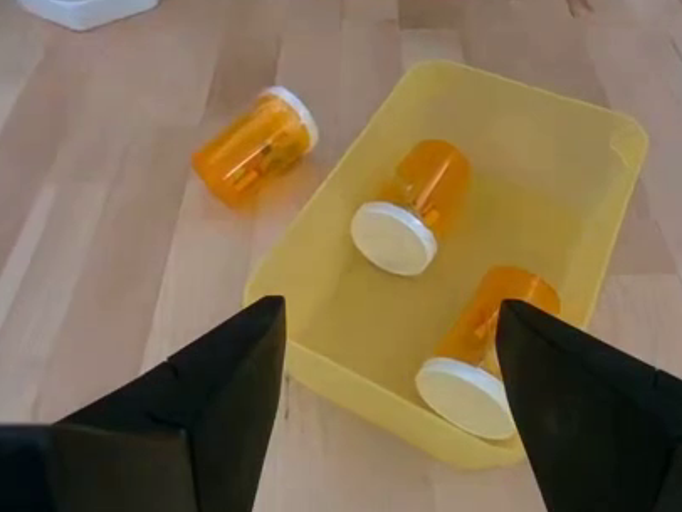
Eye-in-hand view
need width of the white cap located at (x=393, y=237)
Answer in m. About 0.045 m.
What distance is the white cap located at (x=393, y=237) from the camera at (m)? About 0.276 m.
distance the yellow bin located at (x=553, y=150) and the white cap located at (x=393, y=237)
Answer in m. About 0.107 m.
